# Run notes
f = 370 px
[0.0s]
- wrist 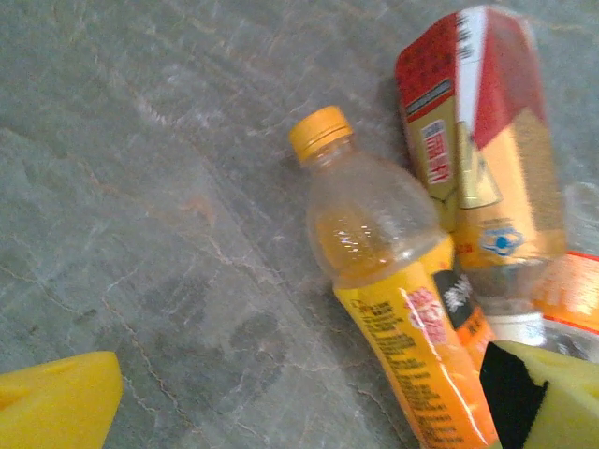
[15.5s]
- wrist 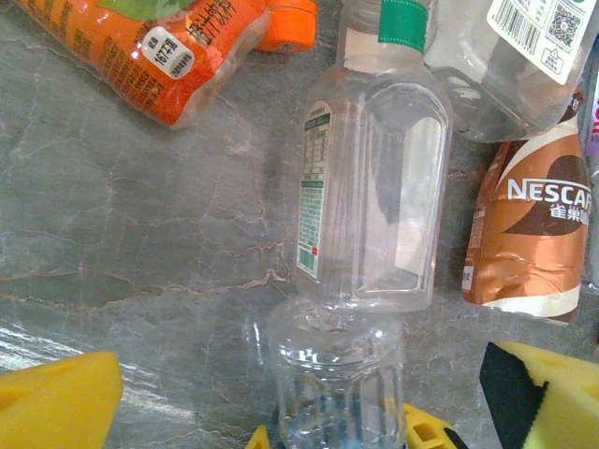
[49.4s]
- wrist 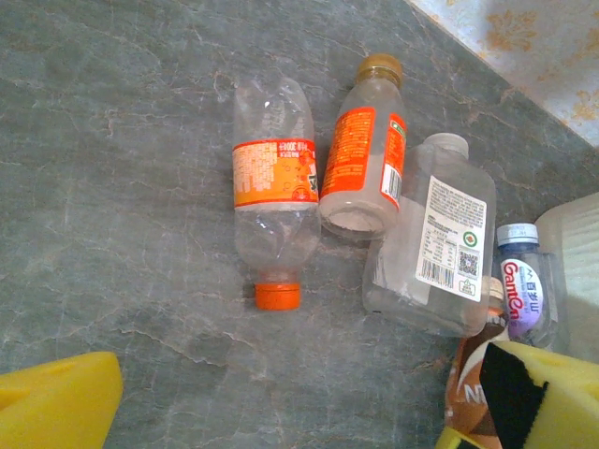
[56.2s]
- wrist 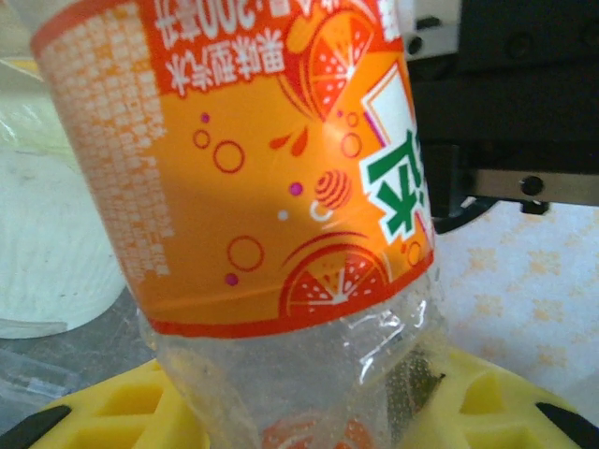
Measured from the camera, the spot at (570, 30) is 8.9 centimetres away.
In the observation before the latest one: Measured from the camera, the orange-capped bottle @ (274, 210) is 23.4 centimetres away.
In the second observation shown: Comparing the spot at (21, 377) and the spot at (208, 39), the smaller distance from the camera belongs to the spot at (21, 377).
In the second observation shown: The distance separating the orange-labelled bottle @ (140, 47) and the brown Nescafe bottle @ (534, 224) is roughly 20.1 centimetres.
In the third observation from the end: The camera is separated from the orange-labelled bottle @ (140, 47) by 11.1 centimetres.
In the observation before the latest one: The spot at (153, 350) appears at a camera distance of 23.3 centimetres.
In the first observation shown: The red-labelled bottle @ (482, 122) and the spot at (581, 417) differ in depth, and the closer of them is the spot at (581, 417).
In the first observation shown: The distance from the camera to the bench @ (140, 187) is 18.8 centimetres.
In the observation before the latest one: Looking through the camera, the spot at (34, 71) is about 24.5 centimetres away.
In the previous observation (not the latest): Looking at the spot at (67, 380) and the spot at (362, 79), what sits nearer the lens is the spot at (67, 380).
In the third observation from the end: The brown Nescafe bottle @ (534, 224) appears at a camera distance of 19.5 centimetres.
